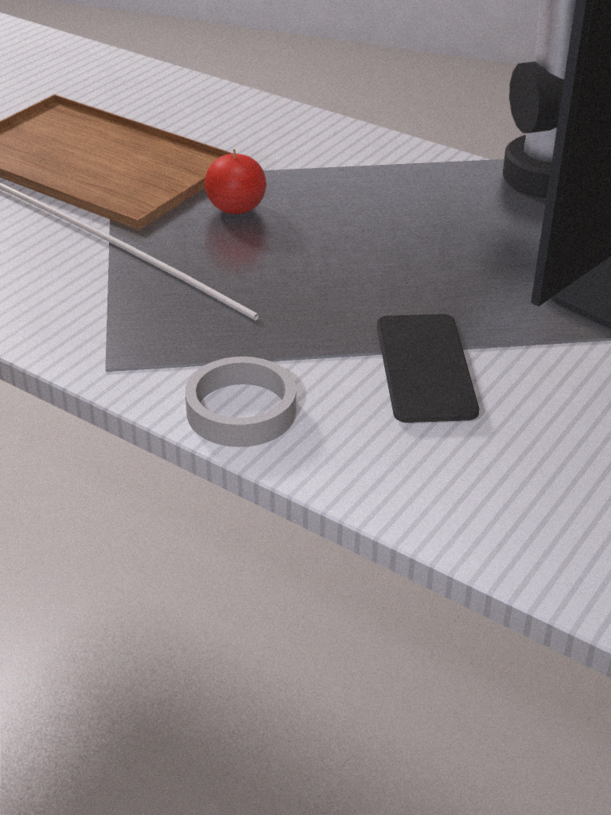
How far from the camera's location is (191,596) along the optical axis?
2103mm

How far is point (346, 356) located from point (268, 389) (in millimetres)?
86

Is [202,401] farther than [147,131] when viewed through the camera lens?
No

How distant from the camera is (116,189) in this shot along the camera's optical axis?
51.94 inches

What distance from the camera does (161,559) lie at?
7.125 ft

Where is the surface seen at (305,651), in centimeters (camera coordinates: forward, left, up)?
(200.8, 0.1, -41.1)

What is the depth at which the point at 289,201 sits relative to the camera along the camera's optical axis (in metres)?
1.306

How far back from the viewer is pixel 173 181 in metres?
1.334

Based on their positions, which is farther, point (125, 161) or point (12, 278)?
point (125, 161)

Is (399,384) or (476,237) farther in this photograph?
(476,237)

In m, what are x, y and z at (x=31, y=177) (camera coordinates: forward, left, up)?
(1.338, 0.308, 0.258)

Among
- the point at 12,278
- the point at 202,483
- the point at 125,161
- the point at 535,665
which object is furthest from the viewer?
the point at 202,483

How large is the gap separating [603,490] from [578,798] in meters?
1.006

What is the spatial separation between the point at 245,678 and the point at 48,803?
1.207 feet

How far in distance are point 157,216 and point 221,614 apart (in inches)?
38.41

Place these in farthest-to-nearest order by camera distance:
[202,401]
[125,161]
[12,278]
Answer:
[125,161], [12,278], [202,401]

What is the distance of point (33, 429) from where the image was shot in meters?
2.458

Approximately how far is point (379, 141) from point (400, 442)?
0.555 meters

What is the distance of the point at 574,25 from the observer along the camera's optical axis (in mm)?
828

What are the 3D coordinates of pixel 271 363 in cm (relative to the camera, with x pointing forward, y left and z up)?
(103.9, 2.9, 3.8)

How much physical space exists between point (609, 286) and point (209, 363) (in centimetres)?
40.5

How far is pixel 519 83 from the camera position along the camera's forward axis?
1283 millimetres

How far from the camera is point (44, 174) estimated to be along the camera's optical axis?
1.344 metres
